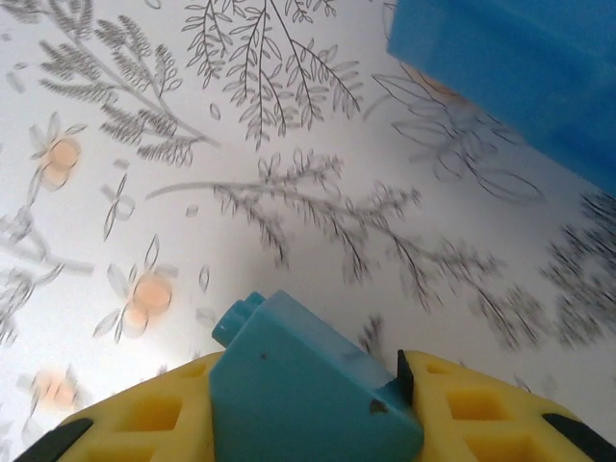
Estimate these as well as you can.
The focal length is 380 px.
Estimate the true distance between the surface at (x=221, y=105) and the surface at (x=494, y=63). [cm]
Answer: approximately 8.3 cm
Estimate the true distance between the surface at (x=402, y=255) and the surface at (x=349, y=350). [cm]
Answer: approximately 3.9 cm
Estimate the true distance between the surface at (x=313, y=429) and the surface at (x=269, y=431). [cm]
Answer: approximately 0.8 cm
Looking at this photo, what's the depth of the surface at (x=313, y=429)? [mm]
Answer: approximately 68 mm
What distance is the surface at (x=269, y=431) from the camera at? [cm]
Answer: approximately 6.9 cm
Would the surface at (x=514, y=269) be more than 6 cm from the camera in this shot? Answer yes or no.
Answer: yes
